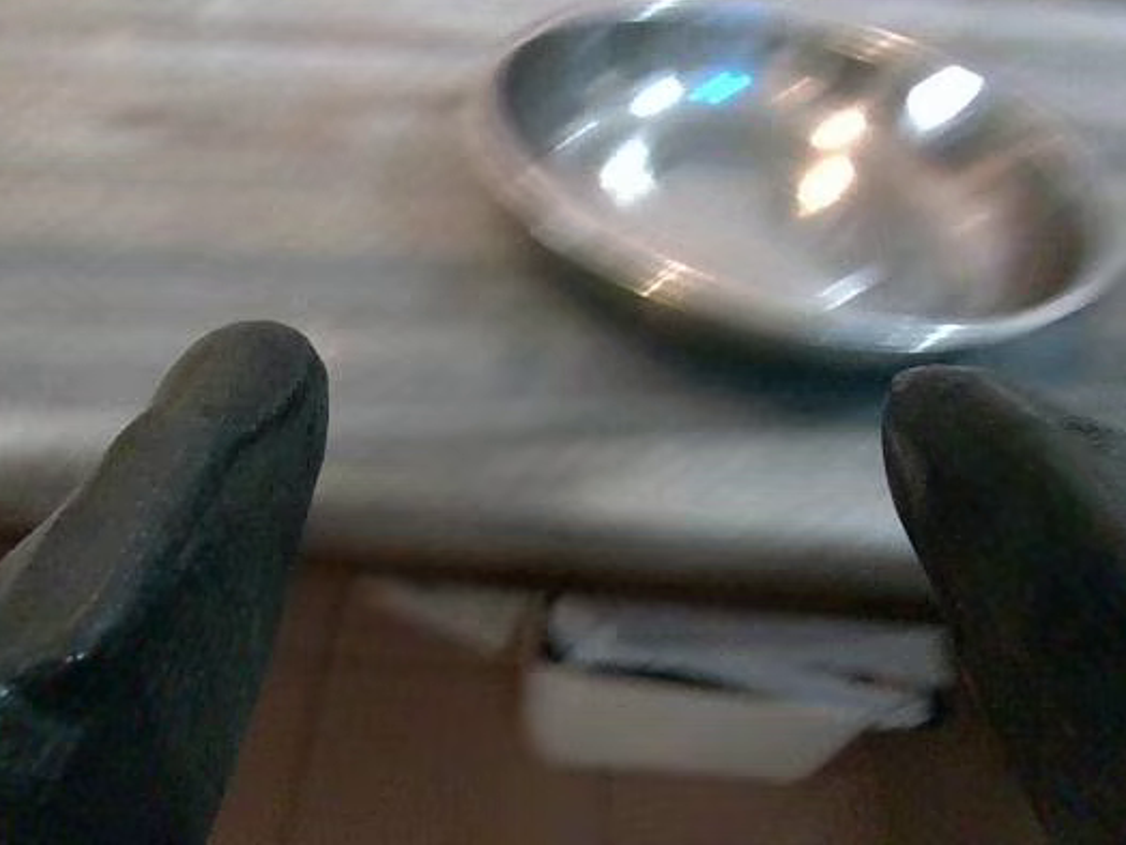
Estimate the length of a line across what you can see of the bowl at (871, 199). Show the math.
Real size ≈ 16.8 cm
Edge pixels: (465, 132), (1116, 240)
Apparent size = √((1116 - 465)² + (240 - 132)²) = 660 px
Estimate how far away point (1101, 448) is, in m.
0.073
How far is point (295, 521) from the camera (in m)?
0.087
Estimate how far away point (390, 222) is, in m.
0.219
